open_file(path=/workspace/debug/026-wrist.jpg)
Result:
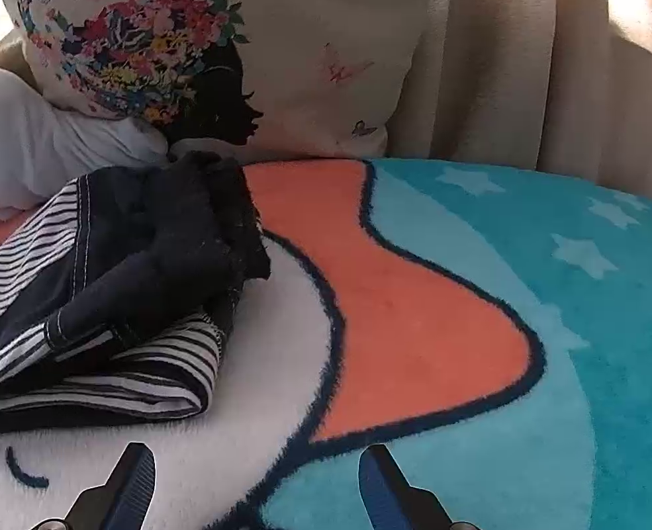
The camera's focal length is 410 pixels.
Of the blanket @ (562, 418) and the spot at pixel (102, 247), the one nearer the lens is the blanket @ (562, 418).
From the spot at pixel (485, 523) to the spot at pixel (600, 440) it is 7.2 cm.
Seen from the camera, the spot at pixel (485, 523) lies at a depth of 10.9 cm.
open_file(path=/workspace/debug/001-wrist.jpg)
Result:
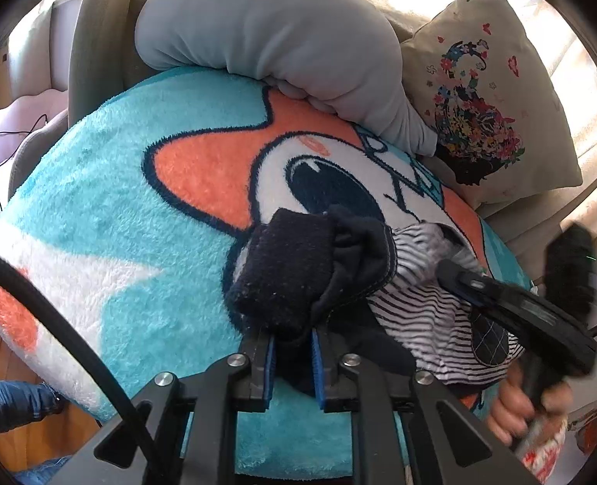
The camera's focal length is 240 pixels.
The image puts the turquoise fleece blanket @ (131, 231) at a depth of 11.6 cm.
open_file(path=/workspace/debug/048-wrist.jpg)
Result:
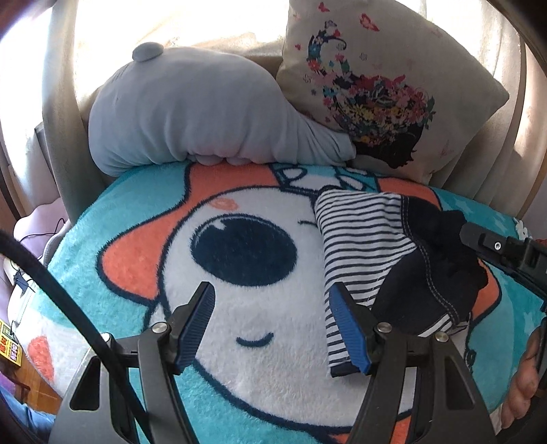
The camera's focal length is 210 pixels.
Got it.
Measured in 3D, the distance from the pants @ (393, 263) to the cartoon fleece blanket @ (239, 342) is 12.8 cm.
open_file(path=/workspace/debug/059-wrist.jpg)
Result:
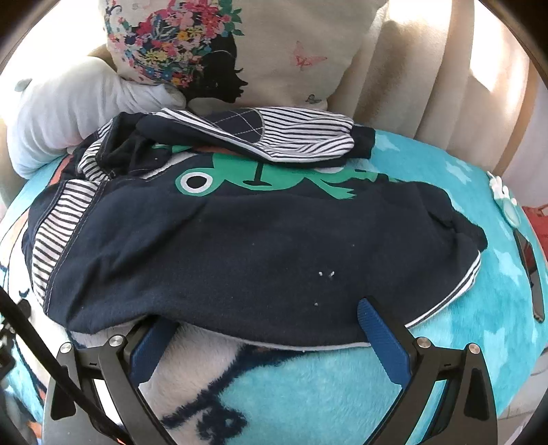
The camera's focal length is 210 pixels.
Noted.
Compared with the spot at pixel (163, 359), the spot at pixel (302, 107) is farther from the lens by 15.7 cm.
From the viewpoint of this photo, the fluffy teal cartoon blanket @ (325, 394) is 8.0 cm away.
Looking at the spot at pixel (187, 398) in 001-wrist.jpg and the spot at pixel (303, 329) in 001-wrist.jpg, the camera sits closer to the spot at pixel (187, 398) in 001-wrist.jpg.
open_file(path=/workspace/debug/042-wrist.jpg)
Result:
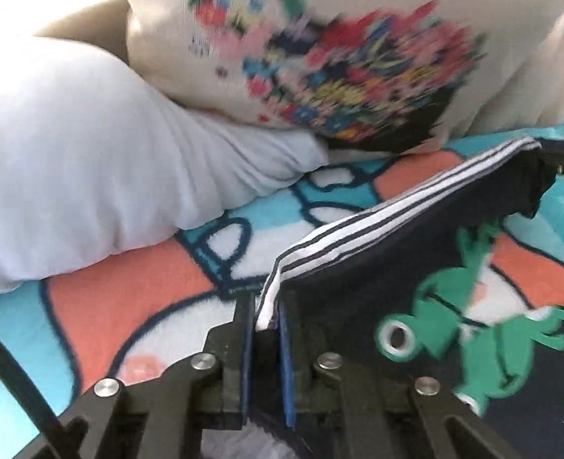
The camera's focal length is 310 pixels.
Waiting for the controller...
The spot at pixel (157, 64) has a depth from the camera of 16.7 cm.
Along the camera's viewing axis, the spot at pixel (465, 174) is 15.5 cm out.
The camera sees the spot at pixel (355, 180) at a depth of 28.1 cm.
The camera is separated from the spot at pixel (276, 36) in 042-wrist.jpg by 13.7 cm.
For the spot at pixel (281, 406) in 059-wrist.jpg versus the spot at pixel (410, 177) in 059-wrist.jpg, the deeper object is the spot at pixel (410, 177) in 059-wrist.jpg.
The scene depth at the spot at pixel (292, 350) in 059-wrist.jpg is 9.3 cm.
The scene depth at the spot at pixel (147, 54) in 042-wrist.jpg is 16.2 cm.
